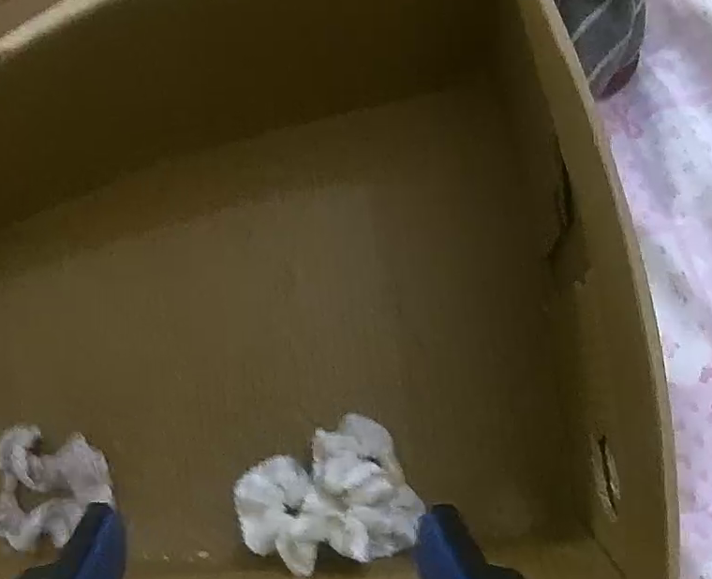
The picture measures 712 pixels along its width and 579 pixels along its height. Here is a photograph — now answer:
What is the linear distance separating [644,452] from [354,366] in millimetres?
121

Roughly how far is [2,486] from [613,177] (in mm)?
283

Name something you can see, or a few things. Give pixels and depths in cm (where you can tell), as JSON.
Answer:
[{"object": "grey lace-trimmed scrunchie", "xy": [51, 484]}, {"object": "open cardboard box", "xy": [607, 244], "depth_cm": 11.5}, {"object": "white scrunchie", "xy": [328, 492], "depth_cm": 17.9}]

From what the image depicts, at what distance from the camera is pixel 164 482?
213 millimetres

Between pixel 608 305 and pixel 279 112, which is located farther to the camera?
pixel 279 112

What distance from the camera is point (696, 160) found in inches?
8.46

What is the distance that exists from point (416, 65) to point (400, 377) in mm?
115

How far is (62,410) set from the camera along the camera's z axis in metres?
0.235

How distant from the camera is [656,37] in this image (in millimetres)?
243

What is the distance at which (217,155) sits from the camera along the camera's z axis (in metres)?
0.242

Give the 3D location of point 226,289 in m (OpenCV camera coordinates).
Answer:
(-0.052, 0.000, 0.228)

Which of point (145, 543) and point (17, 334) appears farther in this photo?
point (17, 334)

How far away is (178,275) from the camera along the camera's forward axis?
23.5 centimetres

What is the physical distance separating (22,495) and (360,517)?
0.557 feet

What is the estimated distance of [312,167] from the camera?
9.08 inches

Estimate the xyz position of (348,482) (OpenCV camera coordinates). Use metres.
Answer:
(-0.001, 0.061, 0.175)

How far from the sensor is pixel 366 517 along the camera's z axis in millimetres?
174

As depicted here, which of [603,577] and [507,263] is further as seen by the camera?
[507,263]
